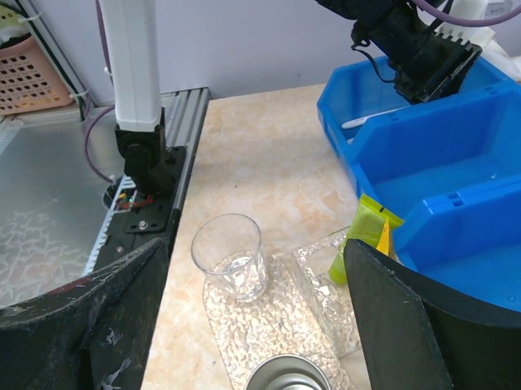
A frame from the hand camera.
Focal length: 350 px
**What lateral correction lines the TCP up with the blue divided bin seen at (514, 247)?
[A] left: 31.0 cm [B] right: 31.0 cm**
[B]

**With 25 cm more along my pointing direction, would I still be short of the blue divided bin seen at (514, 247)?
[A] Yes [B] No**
[B]

